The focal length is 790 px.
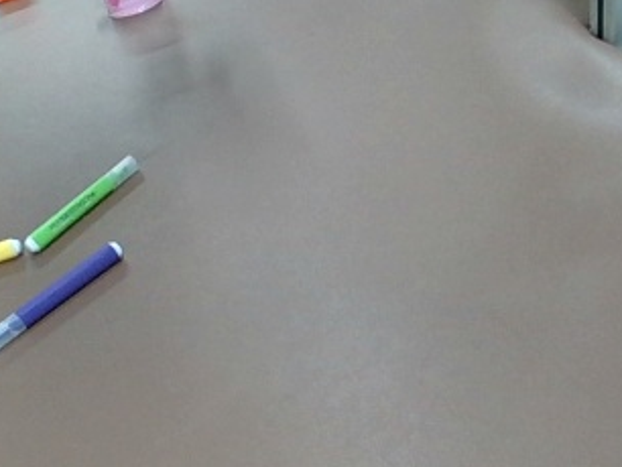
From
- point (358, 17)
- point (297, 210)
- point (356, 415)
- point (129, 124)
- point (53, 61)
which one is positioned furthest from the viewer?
point (53, 61)

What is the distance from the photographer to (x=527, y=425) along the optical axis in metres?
0.411

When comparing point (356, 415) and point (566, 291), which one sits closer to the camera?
point (356, 415)

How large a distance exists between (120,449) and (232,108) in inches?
16.57

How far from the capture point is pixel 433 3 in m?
0.881

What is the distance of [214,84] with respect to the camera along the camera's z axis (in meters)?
0.851

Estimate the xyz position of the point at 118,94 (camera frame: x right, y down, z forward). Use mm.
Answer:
(-215, -153, 891)

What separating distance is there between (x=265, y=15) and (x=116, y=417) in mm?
622

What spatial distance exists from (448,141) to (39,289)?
0.349m

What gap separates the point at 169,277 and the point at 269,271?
0.079 meters

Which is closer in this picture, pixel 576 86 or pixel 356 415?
pixel 356 415

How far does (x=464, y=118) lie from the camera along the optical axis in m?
0.677

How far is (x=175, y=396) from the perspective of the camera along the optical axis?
0.488 meters

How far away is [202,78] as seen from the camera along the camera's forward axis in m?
0.873

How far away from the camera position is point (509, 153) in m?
0.619

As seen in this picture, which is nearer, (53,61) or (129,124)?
(129,124)

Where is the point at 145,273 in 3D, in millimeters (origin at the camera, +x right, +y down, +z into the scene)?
(-128, 31, 604)

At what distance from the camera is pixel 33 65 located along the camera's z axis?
1.033 m

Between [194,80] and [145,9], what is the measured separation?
286 millimetres

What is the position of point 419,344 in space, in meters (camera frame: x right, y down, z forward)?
(0.066, 0.068, 0.477)

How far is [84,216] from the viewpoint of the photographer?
694 mm

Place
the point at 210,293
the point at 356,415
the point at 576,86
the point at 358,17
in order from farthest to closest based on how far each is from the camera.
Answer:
the point at 358,17
the point at 576,86
the point at 210,293
the point at 356,415

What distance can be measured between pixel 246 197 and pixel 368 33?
0.965 ft
